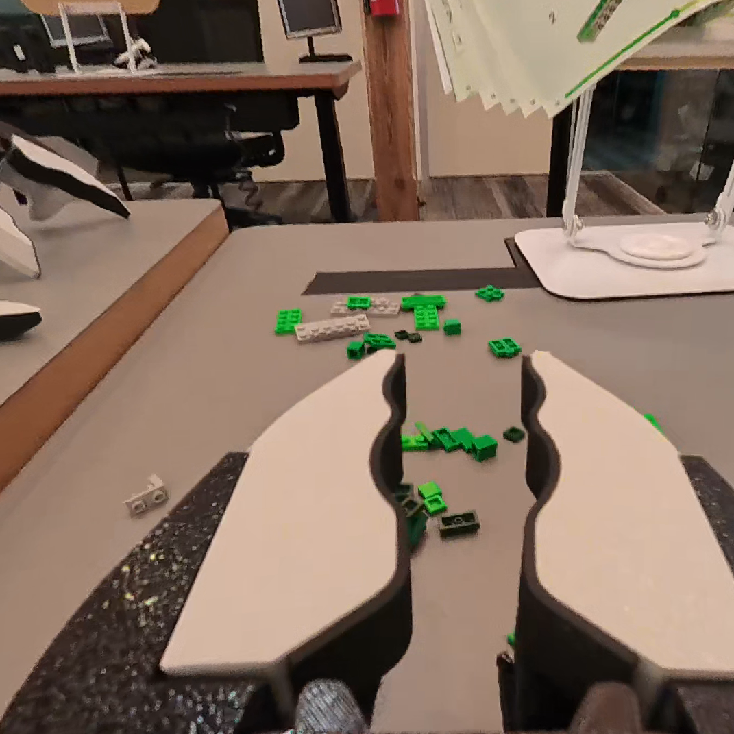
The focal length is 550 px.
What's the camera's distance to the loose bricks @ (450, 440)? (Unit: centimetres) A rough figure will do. Roughly 26 centimetres
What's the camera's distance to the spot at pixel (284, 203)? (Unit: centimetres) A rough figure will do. Roughly 347 centimetres
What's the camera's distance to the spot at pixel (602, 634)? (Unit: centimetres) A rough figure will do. Roughly 6 centimetres
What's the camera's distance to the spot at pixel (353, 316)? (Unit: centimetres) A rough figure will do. Roughly 39 centimetres
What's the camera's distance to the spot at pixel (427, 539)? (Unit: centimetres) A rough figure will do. Roughly 22 centimetres
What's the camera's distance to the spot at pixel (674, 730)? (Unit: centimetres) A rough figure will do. Roughly 5 centimetres
